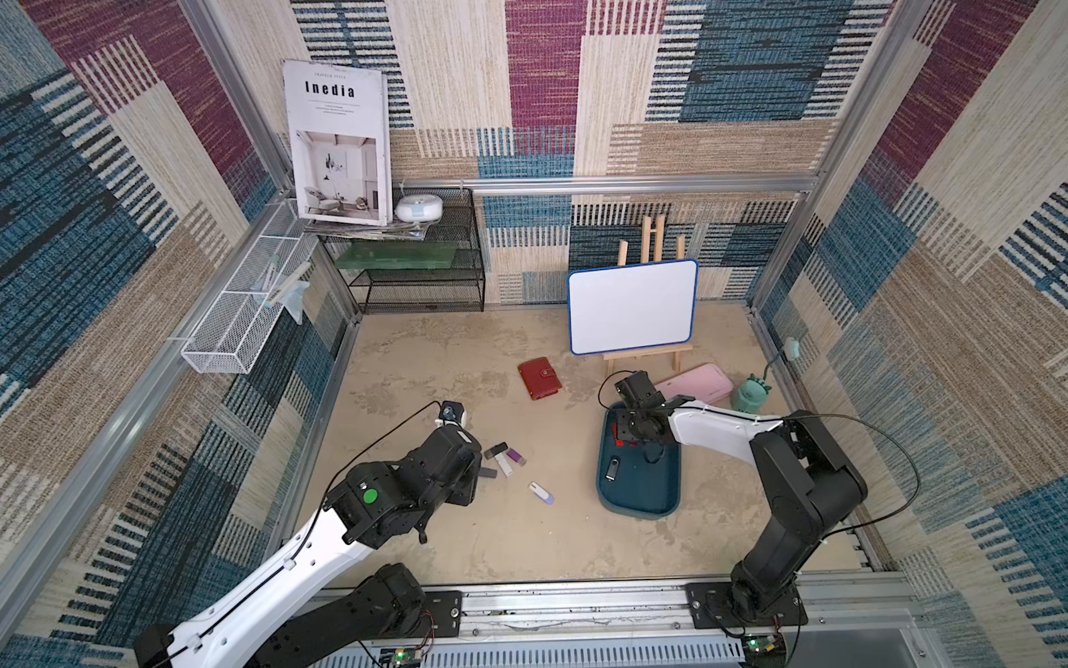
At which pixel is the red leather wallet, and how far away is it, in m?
(542, 382), 1.058 m
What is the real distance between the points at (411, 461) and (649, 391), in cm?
44.5
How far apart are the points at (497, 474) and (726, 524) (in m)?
0.481
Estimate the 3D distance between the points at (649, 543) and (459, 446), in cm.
51.8
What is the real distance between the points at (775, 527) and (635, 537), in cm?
33.3
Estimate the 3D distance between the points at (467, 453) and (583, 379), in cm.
58.3
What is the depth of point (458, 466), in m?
0.524
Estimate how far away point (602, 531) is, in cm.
84.0
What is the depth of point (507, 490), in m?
0.897
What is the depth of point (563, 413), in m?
1.017
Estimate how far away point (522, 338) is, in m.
1.156
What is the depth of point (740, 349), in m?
1.128
